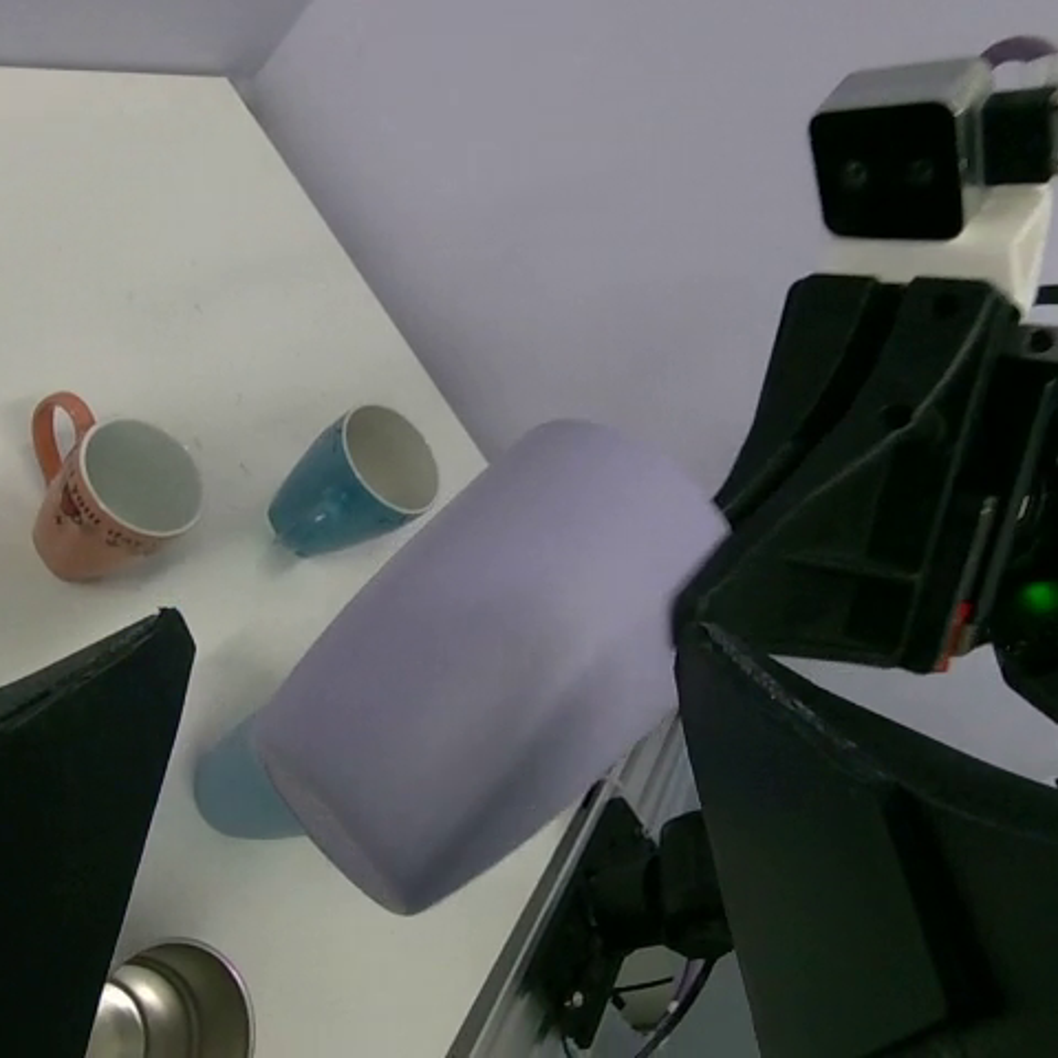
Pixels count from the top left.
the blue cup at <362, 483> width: 2.9 inches
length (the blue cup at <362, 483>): 4.7 inches
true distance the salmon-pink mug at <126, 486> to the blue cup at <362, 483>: 5.3 inches
